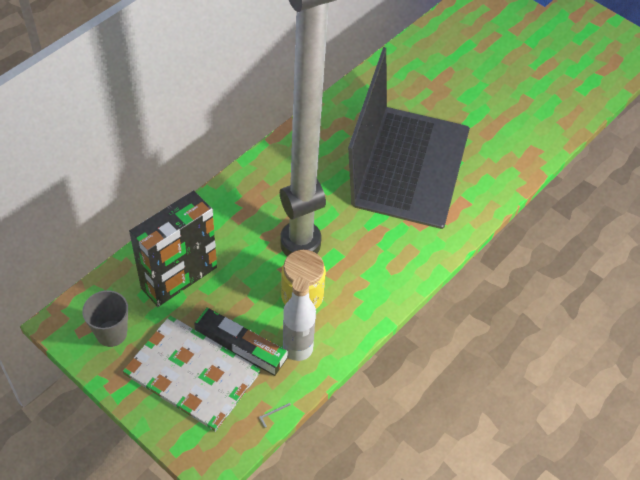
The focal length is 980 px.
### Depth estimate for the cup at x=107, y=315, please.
Around 6.4 feet.

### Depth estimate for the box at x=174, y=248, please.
Around 6.1 feet.

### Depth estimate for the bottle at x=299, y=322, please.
Around 5.9 feet.

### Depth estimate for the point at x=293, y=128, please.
Around 5.8 feet.

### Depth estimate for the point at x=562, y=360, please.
Around 8.7 feet.

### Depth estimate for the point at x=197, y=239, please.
Around 6.3 feet.

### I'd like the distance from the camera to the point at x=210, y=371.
Around 6.2 feet.

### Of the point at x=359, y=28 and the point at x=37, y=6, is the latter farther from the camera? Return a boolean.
True

